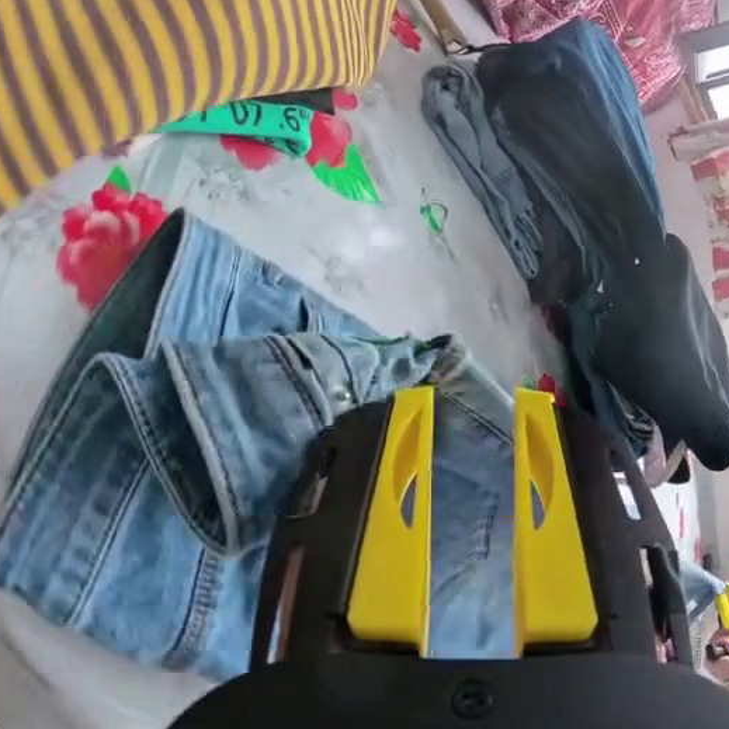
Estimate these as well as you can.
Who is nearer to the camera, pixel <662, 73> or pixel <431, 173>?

Pixel <431, 173>.

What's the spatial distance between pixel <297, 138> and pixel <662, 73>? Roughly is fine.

165 cm.

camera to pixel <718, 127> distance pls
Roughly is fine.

104 cm.

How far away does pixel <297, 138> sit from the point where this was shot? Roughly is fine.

30 cm.

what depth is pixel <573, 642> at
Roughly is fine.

5 cm.

